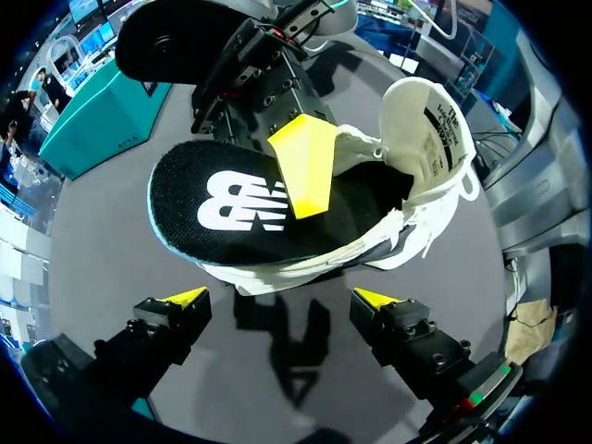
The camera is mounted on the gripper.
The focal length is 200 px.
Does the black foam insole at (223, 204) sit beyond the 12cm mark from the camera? no
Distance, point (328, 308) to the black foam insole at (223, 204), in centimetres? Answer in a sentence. It comes to 16.0cm.
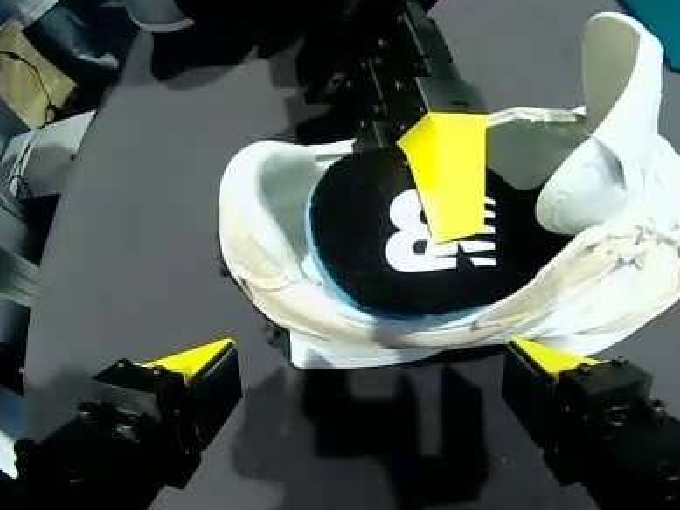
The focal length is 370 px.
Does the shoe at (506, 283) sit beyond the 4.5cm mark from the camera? yes
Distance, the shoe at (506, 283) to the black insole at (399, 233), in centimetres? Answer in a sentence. It comes to 3.8cm.
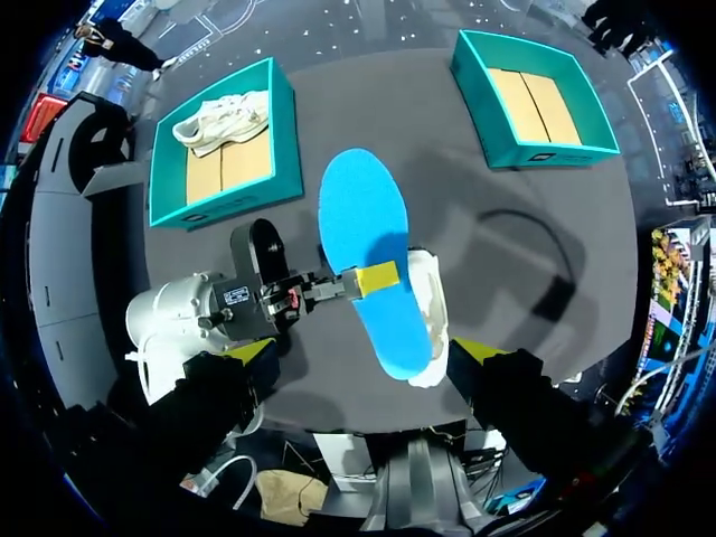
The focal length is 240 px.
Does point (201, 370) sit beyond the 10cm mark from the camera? no
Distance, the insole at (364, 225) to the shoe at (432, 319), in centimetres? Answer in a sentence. It comes to 24.2cm.
